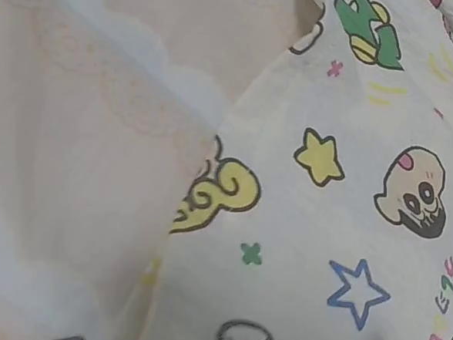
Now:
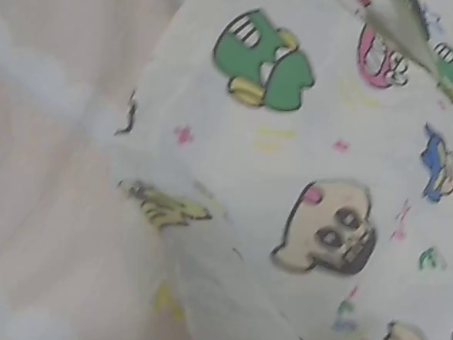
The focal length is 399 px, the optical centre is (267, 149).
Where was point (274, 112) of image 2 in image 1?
moved
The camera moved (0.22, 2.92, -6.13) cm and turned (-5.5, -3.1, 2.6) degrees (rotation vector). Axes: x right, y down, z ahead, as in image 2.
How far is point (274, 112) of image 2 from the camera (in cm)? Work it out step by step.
Same point in image 1: it moved, so can't triangulate
Depth ≈ 17.7 cm
